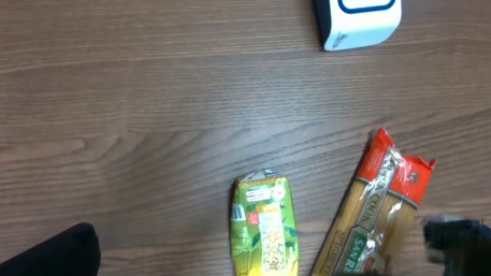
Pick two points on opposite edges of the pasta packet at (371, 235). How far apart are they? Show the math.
Real span ≈ 8.5 cm
Edges: (336, 218), (399, 248)
Apparent span = √((399 − 336)² + (248 − 218)²) = 70 px
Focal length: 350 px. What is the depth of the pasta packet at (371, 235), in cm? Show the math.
Depth = focal length × real span ÷ apparent span = 350 × 8.5 ÷ 70 = 42.5 cm
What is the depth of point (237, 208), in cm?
38.0
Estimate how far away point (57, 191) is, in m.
0.38
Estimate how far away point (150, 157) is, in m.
0.40
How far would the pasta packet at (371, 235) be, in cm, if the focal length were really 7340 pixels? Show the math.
Depth = focal length × real span ÷ apparent span = 7340 × 8.5 ÷ 70 = 891.3 cm
